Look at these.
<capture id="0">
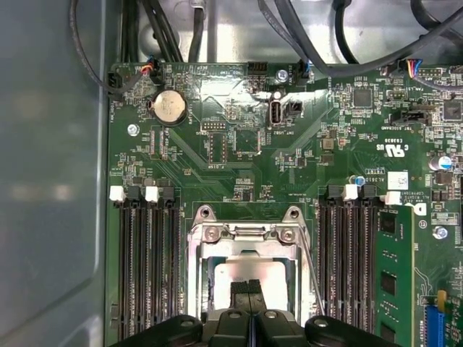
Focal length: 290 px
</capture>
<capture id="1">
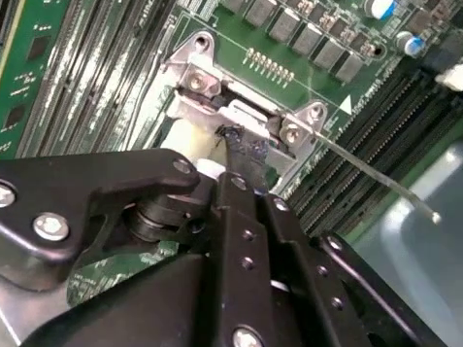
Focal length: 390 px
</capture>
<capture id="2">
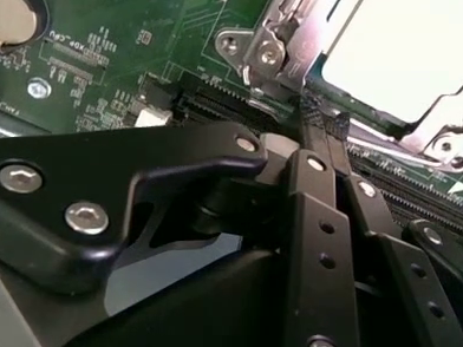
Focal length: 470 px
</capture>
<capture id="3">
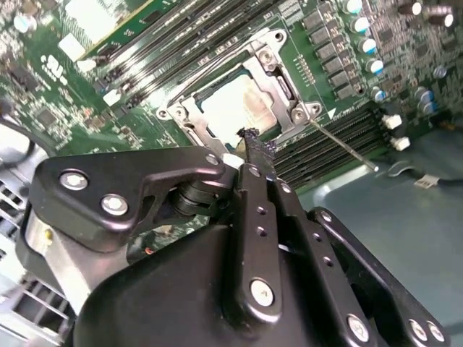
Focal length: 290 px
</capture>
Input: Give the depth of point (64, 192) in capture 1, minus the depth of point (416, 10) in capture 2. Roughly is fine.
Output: -52 mm
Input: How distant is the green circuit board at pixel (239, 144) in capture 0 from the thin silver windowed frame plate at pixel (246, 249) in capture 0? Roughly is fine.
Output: 65 mm
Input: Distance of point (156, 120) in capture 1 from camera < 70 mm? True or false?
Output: false
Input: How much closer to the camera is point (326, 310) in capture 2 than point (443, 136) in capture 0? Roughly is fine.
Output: 112 mm
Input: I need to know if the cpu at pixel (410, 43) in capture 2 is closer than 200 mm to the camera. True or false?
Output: true
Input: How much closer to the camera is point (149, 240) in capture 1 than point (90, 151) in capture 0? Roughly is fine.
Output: 56 mm
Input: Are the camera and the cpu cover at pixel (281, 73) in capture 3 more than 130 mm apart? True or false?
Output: true
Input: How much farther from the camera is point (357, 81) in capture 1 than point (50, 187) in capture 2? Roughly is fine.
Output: 84 mm
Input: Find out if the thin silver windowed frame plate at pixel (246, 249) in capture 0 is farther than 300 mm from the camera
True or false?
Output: false
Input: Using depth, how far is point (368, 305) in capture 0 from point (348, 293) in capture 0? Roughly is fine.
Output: 14 mm
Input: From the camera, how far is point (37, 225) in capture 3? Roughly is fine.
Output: 72 mm
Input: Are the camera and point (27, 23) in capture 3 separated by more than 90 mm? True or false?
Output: true
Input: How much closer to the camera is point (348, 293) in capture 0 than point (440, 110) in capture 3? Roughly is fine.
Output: 29 mm
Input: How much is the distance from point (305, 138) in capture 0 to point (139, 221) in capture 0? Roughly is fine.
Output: 116 mm
